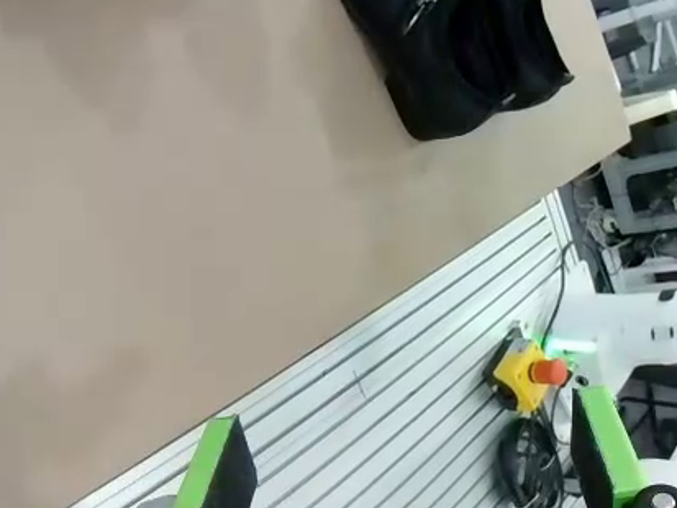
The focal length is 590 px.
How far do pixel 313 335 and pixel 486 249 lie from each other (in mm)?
433

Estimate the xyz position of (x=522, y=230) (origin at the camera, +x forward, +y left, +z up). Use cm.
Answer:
(89.5, -28.4, 3.7)

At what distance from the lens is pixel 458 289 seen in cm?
79.6

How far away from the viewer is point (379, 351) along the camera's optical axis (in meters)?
0.70

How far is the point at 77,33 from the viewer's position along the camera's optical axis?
1.224 feet

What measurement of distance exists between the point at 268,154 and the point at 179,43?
11.3 cm

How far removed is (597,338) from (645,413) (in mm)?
2328

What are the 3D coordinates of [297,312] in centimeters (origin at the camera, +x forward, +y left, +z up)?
(47.3, 3.3, -4.6)

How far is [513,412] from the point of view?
85.4 cm

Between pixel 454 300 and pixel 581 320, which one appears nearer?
pixel 454 300

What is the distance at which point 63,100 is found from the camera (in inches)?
14.43

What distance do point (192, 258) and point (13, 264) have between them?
129 millimetres

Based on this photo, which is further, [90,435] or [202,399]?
[202,399]

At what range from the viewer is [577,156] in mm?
775

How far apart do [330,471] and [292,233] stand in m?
0.31

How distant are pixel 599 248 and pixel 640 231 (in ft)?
0.79

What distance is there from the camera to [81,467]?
354 mm

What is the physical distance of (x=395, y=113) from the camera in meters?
0.56

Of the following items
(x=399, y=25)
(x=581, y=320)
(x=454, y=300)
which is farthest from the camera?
(x=581, y=320)

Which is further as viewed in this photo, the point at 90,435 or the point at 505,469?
the point at 505,469

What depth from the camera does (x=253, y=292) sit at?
1.475 ft

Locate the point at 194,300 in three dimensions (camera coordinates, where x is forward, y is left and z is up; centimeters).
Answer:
(41.8, 10.3, -3.3)

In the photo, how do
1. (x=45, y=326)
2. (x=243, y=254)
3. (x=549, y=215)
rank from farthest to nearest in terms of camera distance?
1. (x=549, y=215)
2. (x=243, y=254)
3. (x=45, y=326)
